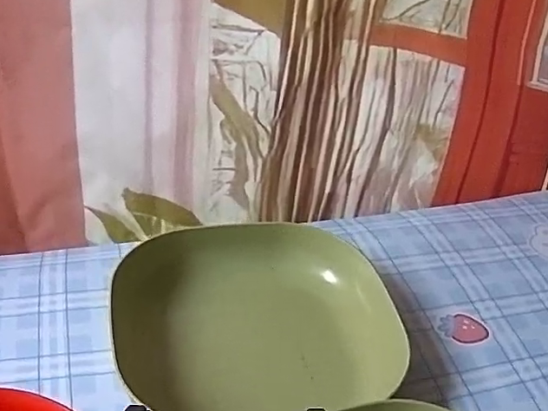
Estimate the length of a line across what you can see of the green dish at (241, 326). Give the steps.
Real span ≈ 13.7 cm
Opposite edges: (116, 362), (383, 284)
Span in pixels = sqrt((383 - 116)^2 + (362 - 284)^2) = 278 px
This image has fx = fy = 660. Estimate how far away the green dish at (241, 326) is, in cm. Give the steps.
Distance = focal length * real span / span in pixels = 660 * 13.7 / 278 = 32.5 cm
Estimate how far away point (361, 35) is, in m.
0.41
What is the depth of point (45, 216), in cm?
46.8
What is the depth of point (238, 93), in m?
0.42
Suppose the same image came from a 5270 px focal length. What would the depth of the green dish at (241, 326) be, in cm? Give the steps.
Distance = focal length * real span / span in pixels = 5270 * 13.7 / 278 = 259.7 cm
